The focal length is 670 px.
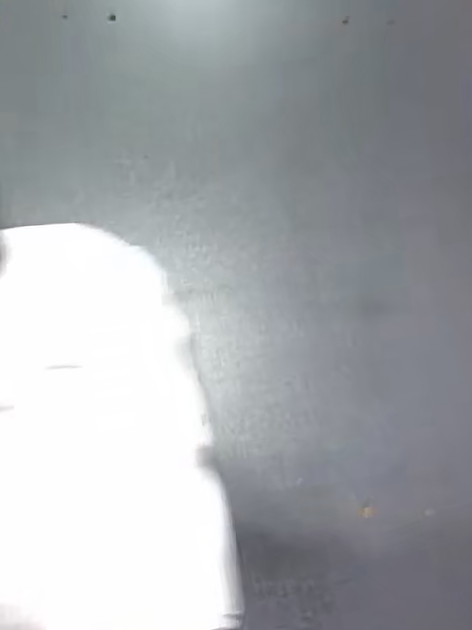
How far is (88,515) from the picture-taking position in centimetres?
35.3

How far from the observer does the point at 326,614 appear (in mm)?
367

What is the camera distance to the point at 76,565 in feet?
1.142

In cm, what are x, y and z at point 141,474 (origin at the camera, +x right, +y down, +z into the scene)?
(-4.7, 7.7, 36.0)

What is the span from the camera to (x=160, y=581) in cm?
35.6

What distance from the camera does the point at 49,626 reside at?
346mm

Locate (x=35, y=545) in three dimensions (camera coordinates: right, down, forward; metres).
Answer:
(-0.093, 0.105, 0.345)

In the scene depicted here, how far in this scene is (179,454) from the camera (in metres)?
0.363

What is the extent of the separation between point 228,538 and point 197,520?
0.062 ft

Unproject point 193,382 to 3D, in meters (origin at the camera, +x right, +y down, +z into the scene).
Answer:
(-0.022, 0.033, 0.368)

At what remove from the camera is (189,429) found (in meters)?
0.365

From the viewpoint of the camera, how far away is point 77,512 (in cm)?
35.2

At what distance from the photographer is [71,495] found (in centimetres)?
35.3
